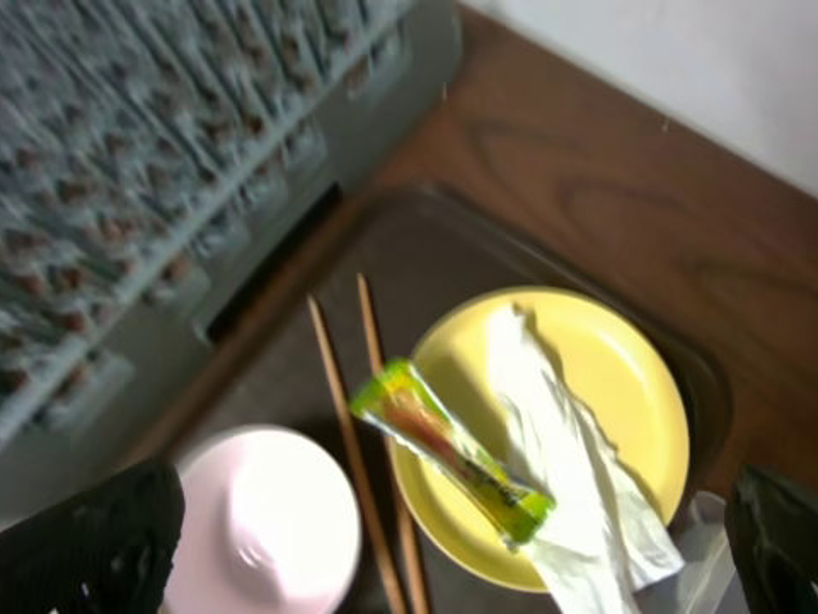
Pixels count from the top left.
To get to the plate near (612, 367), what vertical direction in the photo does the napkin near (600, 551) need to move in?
Up.
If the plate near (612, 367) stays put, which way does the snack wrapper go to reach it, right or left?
Right.
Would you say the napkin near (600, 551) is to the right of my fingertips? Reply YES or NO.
YES.
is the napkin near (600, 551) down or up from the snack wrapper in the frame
Down.
